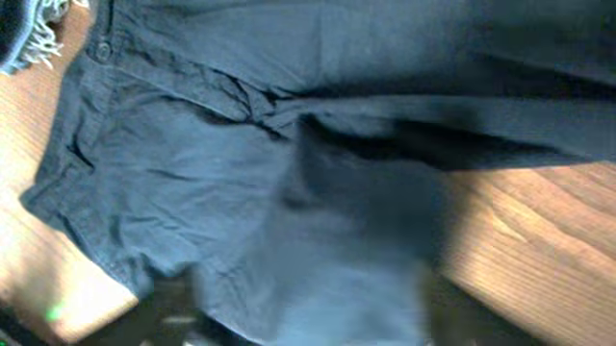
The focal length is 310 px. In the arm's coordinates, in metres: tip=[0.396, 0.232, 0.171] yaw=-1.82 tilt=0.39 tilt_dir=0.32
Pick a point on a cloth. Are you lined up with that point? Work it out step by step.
Cloth: pixel (268, 121)
Where the gripper would land: (349, 196)
Error right in the image ≈ -0.075 m
Error up in the image ≈ 0.060 m
Image right, in the arm's axes = (cos(yaw), sin(yaw)) = (cos(-1.82), sin(-1.82)) = (-0.247, -0.969)
Image up, in the arm's axes = (-sin(yaw), cos(yaw)) = (0.969, -0.247)
Move = error right × image right + error up × image up = -0.075 × (-0.247, -0.969) + 0.060 × (0.969, -0.247) = (0.077, 0.058) m
Target = tip + move = (0.396, 0.232) + (0.077, 0.058) = (0.473, 0.290) m
Distance to move = √(0.077² + 0.058²) = 0.096 m
Lined up (within 0.02 m)? 0.096 ≥ 0.02, so no
